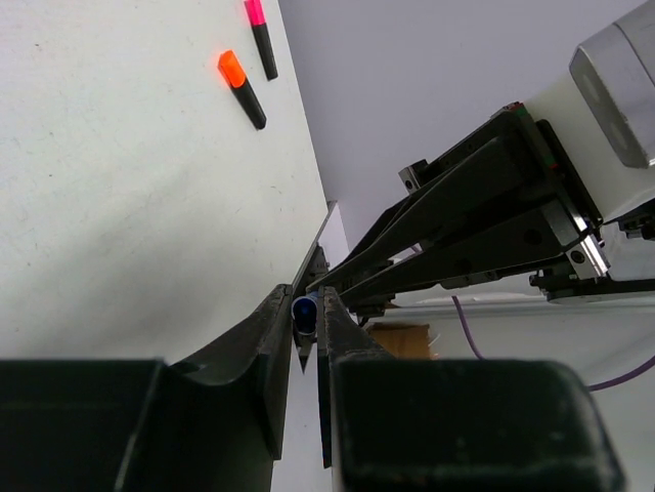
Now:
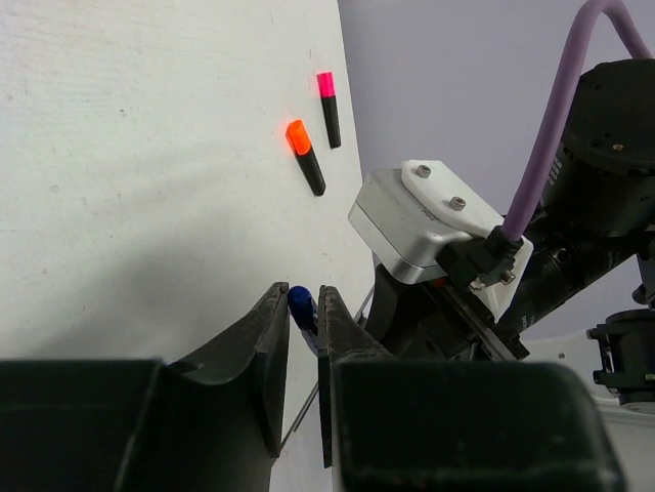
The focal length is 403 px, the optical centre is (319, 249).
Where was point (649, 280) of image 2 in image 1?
moved
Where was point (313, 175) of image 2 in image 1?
[252, 108]
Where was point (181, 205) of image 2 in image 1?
[119, 143]
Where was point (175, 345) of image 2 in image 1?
[135, 280]
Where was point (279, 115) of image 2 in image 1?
[209, 46]
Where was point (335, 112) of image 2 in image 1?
[268, 41]
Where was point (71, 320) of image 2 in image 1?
[26, 259]
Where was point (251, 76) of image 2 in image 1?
[172, 4]
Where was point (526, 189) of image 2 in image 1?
moved
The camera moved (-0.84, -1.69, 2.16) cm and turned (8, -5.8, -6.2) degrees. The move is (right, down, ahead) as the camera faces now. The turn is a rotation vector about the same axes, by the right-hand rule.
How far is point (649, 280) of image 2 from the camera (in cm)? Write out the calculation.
In image 1: it moved, so can't triangulate
Estimated depth ≈ 21.9 cm
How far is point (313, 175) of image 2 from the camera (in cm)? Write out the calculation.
In image 1: (252, 108)
Lens distortion: small
With the camera's turn undone = (252, 108) rotated by (-8, 5.8, 6.2) degrees = (307, 166)
Shift in y = 166 - 175 = -9 px, too small to triangulate
Estimated depth ≈ 50.7 cm
